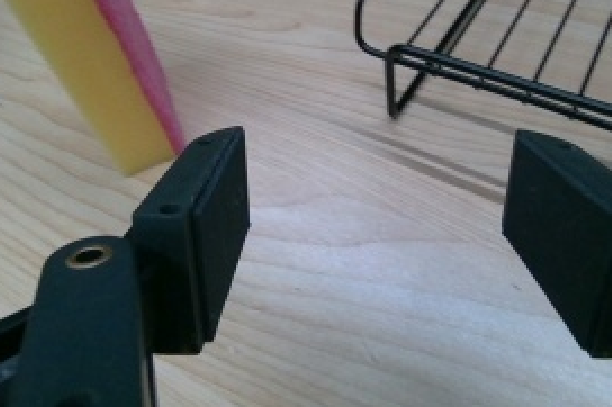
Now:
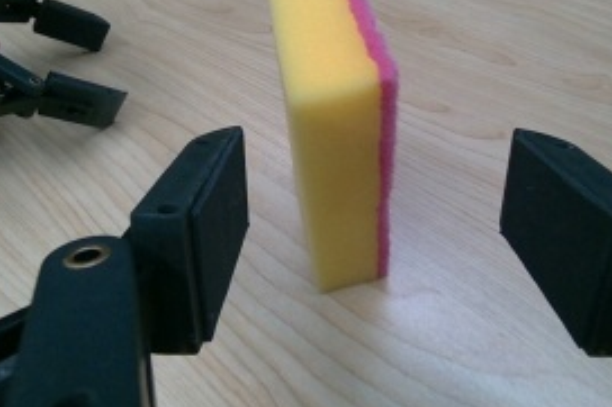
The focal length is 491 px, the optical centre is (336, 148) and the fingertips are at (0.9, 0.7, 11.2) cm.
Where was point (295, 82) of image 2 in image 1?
out of view
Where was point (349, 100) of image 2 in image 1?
out of view
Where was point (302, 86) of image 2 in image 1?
out of view
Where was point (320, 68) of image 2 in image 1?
out of view
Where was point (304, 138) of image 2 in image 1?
out of view
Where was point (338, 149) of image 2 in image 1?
[52, 5]
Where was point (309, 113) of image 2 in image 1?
out of view
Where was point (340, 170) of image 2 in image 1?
[68, 29]
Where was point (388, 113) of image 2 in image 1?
out of view
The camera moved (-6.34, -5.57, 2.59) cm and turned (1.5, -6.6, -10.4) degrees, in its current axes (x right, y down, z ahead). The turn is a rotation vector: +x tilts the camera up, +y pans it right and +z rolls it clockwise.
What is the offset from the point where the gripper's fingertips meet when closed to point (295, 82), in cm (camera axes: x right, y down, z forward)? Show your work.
Same point in image 1: out of view, so can't triangulate
Depth ~ 12.8 cm
Right of the camera = (x - centre x) * depth / focal length = (295 - 336) * 12.8 / 491 = -1.1 cm
Down from the camera = (y - centre y) * depth / focal length = (82 - 148) * 12.8 / 491 = -1.7 cm
From the fingertips = (right, down, depth) - fingertips = (-1.1, -1.7, 12.8) - (0.9, 0.7, 11.2) = (-2.0, -2.4, 1.6) cm
If I closed now, would that point be between the fingertips? no
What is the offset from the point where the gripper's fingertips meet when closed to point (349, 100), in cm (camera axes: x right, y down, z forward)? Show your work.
Same point in image 1: out of view, so can't triangulate
Depth ~ 12.7 cm
Right of the camera = (x - centre x) * depth / focal length = (349 - 336) * 12.7 / 491 = 0.3 cm
Down from the camera = (y - centre y) * depth / focal length = (100 - 148) * 12.7 / 491 = -1.2 cm
From the fingertips = (right, down, depth) - fingertips = (0.3, -1.2, 12.7) - (0.9, 0.7, 11.2) = (-0.6, -1.9, 1.5) cm
If I closed now, would that point be between the fingertips? no
